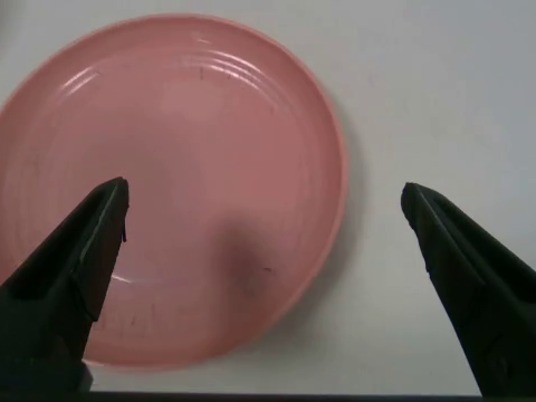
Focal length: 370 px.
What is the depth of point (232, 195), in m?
0.19
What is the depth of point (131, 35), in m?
0.20
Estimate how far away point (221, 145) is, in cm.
19.9
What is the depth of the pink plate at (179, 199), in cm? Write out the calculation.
Actual size: about 18.0 cm
Edge pixels: (23, 84), (303, 291)
Apparent size = sqrt((303 - 23)^2 + (291 - 84)^2) = 348 px
Depth = focal length * actual size / apparent size = 370 * 18.0 / 348 = 19.1 cm
